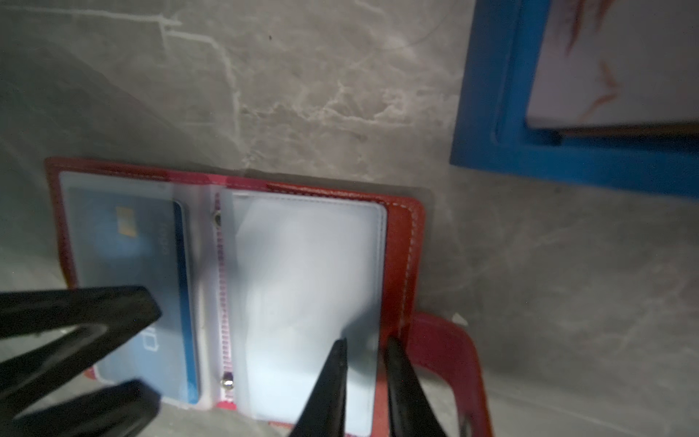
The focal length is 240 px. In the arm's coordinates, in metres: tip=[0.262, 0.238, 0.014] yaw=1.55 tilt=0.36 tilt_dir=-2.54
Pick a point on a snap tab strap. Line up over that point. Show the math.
Snap tab strap: at (442, 348)
Spot straight below the gripper: (363, 348)
Gap right in the image: about 0.030 m
Gap up in the image: about 0.002 m
Image right, in the arm's axes = (cos(yaw), sin(yaw)) = (cos(1.55), sin(1.55)) = (0.021, 1.000)
Image up, in the arm's axes = (-sin(yaw), cos(yaw)) = (-1.000, 0.021)
Move = gap right * image right + gap up * image up = 0.030 * (0.021, 1.000) + 0.002 * (-1.000, 0.021) = (-0.001, 0.030) m
New position = tip + move = (0.262, 0.238) + (-0.001, 0.030) = (0.261, 0.268) m
Length of the move = sqrt((-0.001)^2 + 0.030^2) = 0.030 m
Lined up before moving (within 0.02 m)? 0.030 >= 0.02, so no
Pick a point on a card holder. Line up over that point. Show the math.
Card holder: at (401, 242)
Spot straight below the gripper: (363, 348)
Gap right in the image: about 0.014 m
Gap up in the image: about 0.040 m
Image right, in the arm's axes = (cos(yaw), sin(yaw)) = (cos(1.55), sin(1.55)) = (0.021, 1.000)
Image up, in the arm's axes = (-sin(yaw), cos(yaw)) = (-1.000, 0.021)
Move = gap right * image right + gap up * image up = 0.014 * (0.021, 1.000) + 0.040 * (-1.000, 0.021) = (-0.040, 0.015) m
New position = tip + move = (0.262, 0.238) + (-0.040, 0.015) = (0.222, 0.253) m
Length of the move = sqrt((-0.040)^2 + 0.015^2) = 0.043 m
Lined up before moving (within 0.02 m)? 0.043 >= 0.02, so no
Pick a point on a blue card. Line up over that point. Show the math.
Blue card: at (132, 242)
Spot straight below the gripper: (363, 348)
Gap right in the image: about -0.090 m
Gap up in the image: about 0.038 m
Image right, in the arm's axes = (cos(yaw), sin(yaw)) = (cos(1.55), sin(1.55)) = (0.021, 1.000)
Image up, in the arm's axes = (-sin(yaw), cos(yaw)) = (-1.000, 0.021)
Move = gap right * image right + gap up * image up = -0.090 * (0.021, 1.000) + 0.038 * (-1.000, 0.021) = (-0.040, -0.089) m
New position = tip + move = (0.262, 0.238) + (-0.040, -0.089) = (0.222, 0.149) m
Length of the move = sqrt((-0.040)^2 + (-0.089)^2) = 0.098 m
Lined up before moving (within 0.02 m)? 0.098 >= 0.02, so no
